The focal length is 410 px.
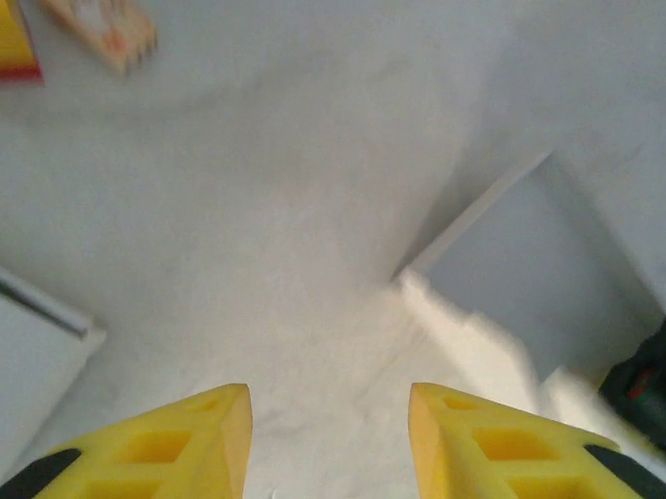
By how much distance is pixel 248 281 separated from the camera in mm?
233

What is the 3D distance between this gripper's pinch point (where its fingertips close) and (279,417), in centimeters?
15.8

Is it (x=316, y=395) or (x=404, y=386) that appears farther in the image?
(x=404, y=386)

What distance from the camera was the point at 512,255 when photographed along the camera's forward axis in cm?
31.9

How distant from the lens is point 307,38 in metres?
0.258

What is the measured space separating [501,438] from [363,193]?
208 mm

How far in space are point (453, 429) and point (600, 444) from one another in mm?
22

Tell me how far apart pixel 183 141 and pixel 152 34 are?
54mm

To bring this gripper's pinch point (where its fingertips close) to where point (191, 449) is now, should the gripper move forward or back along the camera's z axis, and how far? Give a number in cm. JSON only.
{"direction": "back", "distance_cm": 2.9}

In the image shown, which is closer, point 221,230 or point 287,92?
point 221,230

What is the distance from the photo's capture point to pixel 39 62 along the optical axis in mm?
195

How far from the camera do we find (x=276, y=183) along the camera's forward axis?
24.4 cm

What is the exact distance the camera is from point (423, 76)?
0.293 metres

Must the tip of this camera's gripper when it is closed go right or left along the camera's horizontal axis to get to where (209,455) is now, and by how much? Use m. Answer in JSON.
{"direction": "left", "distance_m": 0.019}

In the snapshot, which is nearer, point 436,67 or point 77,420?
point 77,420

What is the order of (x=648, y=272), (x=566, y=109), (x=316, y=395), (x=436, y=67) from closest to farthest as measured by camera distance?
1. (x=316, y=395)
2. (x=436, y=67)
3. (x=566, y=109)
4. (x=648, y=272)

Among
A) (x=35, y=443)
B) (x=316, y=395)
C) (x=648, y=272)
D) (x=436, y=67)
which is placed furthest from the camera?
(x=648, y=272)

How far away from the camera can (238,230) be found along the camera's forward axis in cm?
23.3

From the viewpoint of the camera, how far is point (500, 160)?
0.320 meters

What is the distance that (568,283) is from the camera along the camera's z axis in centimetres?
34.4

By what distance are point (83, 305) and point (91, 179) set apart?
63 mm

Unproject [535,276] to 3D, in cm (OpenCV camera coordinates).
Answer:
(16.8, 2.0, 32.8)

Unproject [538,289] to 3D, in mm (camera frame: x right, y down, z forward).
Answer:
(171, 31, 329)

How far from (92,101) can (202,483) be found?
0.209 meters

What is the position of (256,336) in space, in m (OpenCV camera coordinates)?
(-0.040, 0.049, 0.233)

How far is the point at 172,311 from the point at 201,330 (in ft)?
0.061

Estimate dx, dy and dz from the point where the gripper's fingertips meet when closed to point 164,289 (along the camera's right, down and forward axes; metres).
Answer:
(-0.086, -0.015, 0.122)
